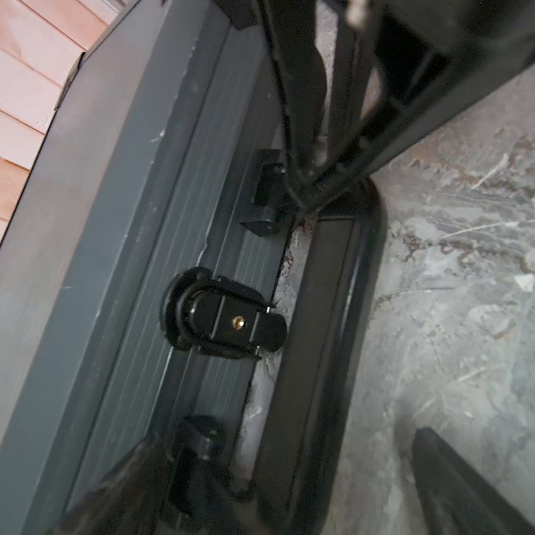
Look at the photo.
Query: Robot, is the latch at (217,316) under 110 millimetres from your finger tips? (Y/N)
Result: Y
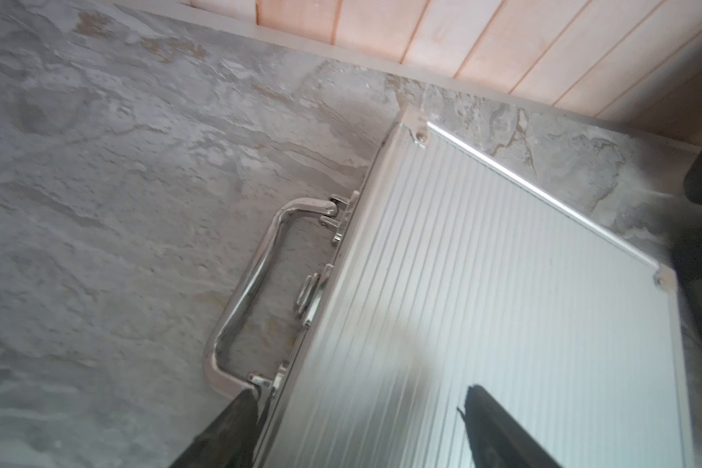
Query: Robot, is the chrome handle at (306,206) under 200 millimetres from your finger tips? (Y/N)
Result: Y
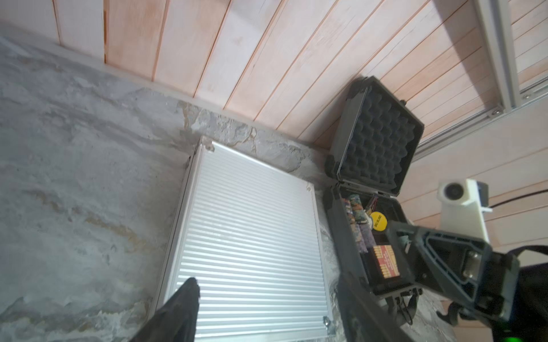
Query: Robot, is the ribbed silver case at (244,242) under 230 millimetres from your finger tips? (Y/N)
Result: Y
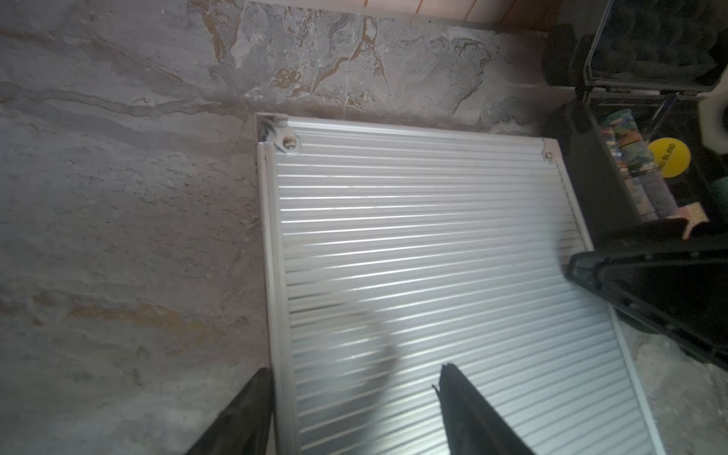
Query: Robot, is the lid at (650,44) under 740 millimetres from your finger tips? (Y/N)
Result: Y
